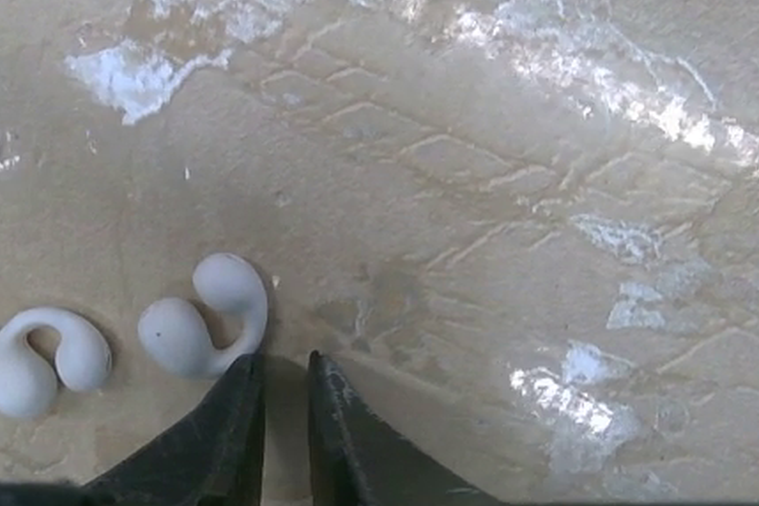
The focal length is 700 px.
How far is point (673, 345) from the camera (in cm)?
13.9
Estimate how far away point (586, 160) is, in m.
0.134
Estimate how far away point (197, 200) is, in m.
0.147
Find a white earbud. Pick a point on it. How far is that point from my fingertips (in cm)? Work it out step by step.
Where the fingertips would meet: pixel (283, 370), depth ≈ 14.9 cm
White earbud: pixel (176, 338), depth ≈ 14.9 cm
Forward = object depth − fingertip depth = 14.9 − 14.9 = 0.0 cm
Right of the fingertips ≈ -2.3 cm
Down from the fingertips ≈ -0.7 cm
Straight-line distance = √(forward² + right² + down²) = √(0.0² + (-2.3)² + (-0.7)²) = 2.4 cm
